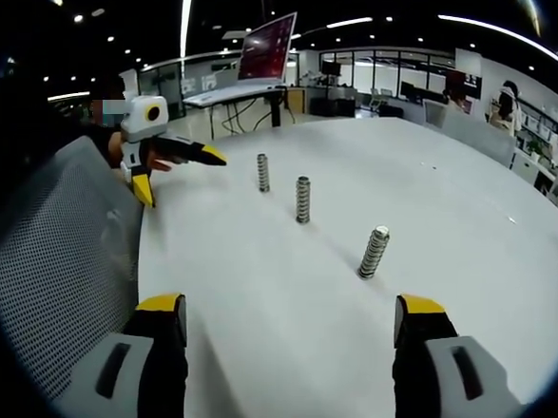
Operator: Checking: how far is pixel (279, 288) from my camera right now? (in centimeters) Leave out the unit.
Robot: 17.1
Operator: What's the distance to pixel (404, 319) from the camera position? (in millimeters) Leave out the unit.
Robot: 66
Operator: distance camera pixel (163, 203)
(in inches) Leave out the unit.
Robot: 12.1
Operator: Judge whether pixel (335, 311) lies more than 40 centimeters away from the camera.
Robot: no
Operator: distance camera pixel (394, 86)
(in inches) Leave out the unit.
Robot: 148.6
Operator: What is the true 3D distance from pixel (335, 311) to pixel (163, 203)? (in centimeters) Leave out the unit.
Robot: 30.9
